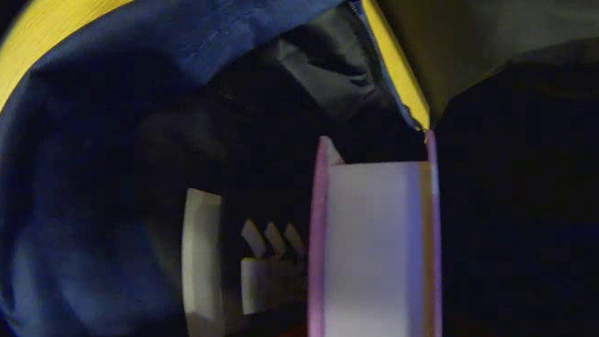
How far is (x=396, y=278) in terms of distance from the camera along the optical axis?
6.5 cm

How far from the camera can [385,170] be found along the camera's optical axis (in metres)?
0.08

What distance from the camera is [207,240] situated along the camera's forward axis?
0.12 metres

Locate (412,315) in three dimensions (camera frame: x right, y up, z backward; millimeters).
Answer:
(25, -42, -59)

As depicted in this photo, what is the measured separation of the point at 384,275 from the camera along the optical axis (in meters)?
0.07

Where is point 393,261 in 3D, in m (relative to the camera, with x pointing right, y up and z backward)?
(0.023, -0.027, -0.067)

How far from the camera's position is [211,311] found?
4.29 inches

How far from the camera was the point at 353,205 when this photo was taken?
76 mm

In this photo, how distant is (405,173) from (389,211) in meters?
0.01

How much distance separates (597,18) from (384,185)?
1.026 feet

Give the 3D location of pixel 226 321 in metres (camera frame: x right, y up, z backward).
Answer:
(-0.039, -0.074, -0.112)

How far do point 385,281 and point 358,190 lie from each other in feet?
0.09

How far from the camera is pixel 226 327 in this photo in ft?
0.36

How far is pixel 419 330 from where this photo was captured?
0.188 ft

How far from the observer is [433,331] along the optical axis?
0.06 meters
